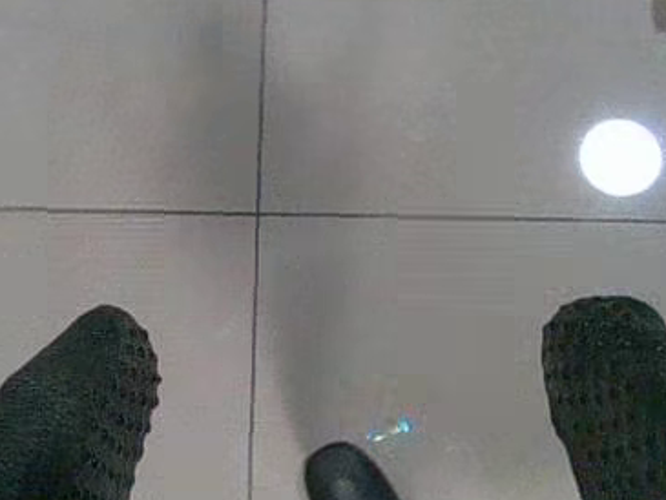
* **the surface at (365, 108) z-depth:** 69.1 cm.
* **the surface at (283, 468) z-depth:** 62.8 cm.
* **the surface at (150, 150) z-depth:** 67.6 cm.
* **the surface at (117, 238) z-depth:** 66.1 cm.
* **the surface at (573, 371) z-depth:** 9.5 cm.
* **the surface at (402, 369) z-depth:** 64.7 cm.
